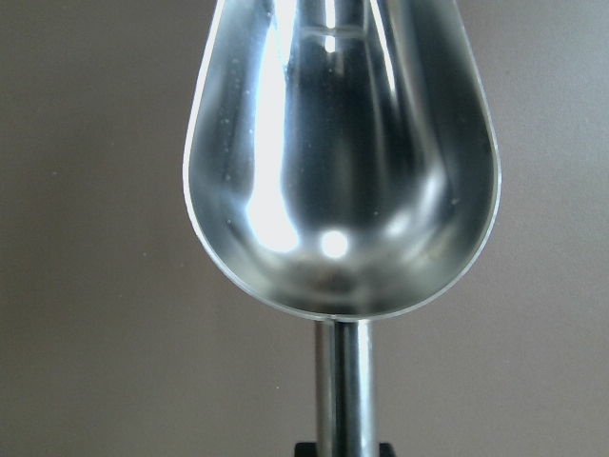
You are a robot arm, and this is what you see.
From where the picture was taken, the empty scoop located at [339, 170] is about one hundred forty-six millimetres away.
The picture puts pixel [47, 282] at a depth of two hundred twenty-four millimetres.
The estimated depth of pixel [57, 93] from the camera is two hundred twenty-two millimetres.
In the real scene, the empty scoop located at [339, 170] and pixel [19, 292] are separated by one hundred eighty-two millimetres, point to point.
